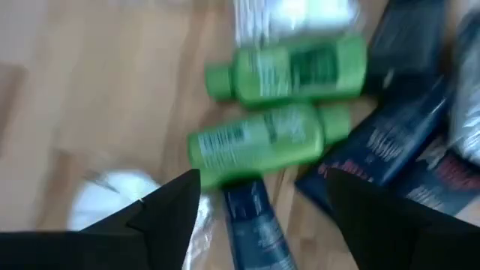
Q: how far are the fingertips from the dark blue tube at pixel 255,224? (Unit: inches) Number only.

1.8

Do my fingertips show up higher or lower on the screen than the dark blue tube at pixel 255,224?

higher

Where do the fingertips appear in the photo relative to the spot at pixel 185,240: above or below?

above

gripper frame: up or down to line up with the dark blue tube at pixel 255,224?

down

